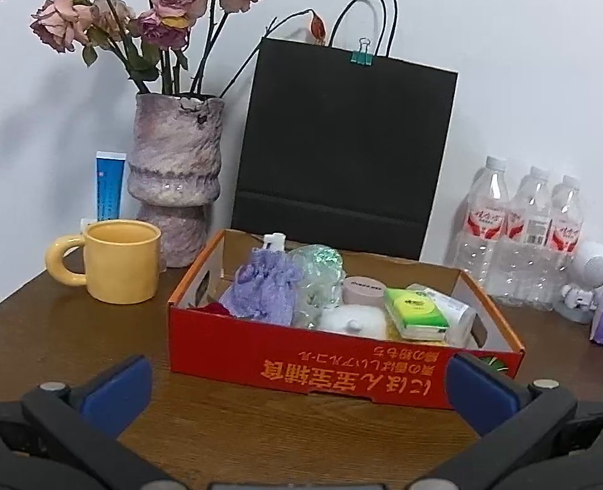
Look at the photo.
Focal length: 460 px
Measured in 3D, the distance from the lavender drawstring pouch at (264, 290) to the point at (162, 210) is 22.7 centimetres.
Measured from the camera, the closer of the lavender drawstring pouch at (264, 290) and the round pink-lidded tin at (363, 288) is the lavender drawstring pouch.
The estimated distance from the mottled vase at (176, 175) to the black paper bag at (345, 150) is 21.9 centimetres.
The point at (348, 379) lies at roughly 39.8 centimetres from the camera.
Going straight from the yellow mug at (119, 269) to the round pink-lidded tin at (363, 288) covers 28.3 centimetres.
The estimated depth of the yellow mug at (119, 269) from the camera is 49.6 centimetres.
